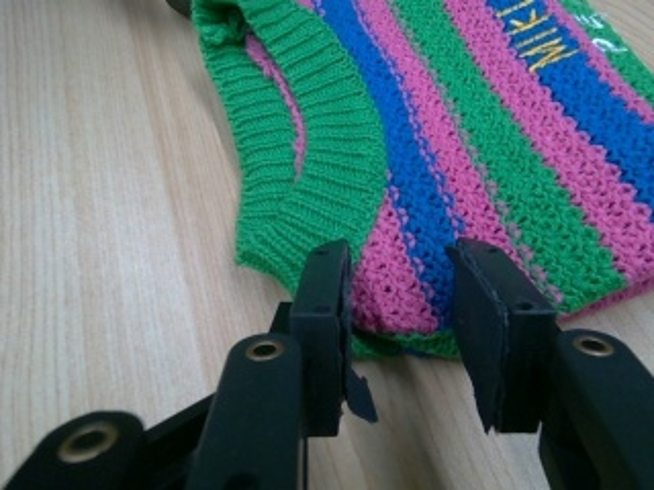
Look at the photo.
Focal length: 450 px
more distant of pixel x=334, y=70 / pixel x=424, y=460:
pixel x=334, y=70
pixel x=334, y=70–pixel x=262, y=21 distance (millimeters):
33
pixel x=262, y=21 camera depth (millimeters):
150
depth at pixel x=240, y=311 (millimeters):
120
range to pixel x=97, y=207 (millimeters):
141
